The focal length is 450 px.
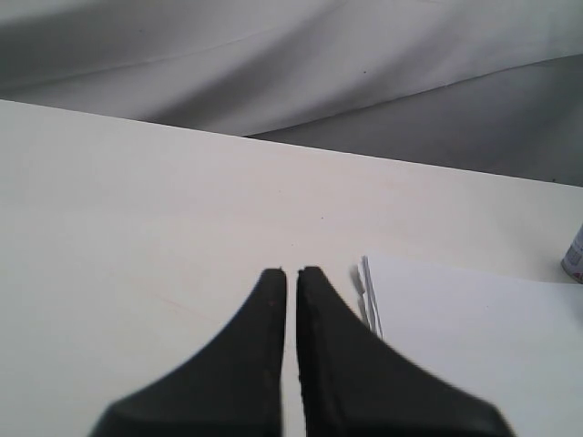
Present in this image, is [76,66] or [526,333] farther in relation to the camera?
[76,66]

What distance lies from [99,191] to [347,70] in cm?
60.6

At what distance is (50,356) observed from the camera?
1.042ft

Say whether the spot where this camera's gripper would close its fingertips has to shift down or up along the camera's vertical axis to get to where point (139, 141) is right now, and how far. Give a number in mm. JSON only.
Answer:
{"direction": "up", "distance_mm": 112}

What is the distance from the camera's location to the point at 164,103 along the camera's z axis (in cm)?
94.0

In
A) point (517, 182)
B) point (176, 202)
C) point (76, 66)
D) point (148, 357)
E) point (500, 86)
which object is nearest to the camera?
point (148, 357)

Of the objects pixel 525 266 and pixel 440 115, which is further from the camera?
pixel 440 115

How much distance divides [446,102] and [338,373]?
3.369 feet

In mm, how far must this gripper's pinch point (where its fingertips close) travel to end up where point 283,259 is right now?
336

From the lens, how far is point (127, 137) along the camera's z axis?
0.641 m

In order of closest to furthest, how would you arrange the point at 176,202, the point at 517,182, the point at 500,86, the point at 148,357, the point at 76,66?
the point at 148,357 → the point at 176,202 → the point at 517,182 → the point at 76,66 → the point at 500,86

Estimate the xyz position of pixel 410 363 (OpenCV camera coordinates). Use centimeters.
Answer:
(1.9, 2.6, 7.2)

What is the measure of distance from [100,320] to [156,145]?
334 millimetres

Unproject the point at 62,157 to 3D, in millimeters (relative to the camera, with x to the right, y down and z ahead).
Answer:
(-282, -50, 561)

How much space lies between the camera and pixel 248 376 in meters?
0.066

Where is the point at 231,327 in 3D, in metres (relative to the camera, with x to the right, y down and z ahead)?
(-0.011, 0.024, 0.085)

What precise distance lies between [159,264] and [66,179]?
0.615ft

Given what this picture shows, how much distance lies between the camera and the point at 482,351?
1.255 ft

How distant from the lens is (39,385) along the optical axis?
0.298 m

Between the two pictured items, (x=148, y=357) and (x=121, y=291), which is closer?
(x=148, y=357)

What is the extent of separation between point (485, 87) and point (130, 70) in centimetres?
75.3

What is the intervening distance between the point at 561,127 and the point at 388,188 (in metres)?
0.662

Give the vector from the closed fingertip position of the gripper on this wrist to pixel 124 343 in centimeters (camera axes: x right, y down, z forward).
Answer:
(-12.5, 7.6, 21.7)

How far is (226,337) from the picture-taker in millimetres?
81

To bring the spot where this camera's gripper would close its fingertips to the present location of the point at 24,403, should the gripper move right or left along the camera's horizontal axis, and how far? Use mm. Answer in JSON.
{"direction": "left", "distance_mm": 169}

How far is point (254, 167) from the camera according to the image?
24.54 inches

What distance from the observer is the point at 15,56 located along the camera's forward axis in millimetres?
864
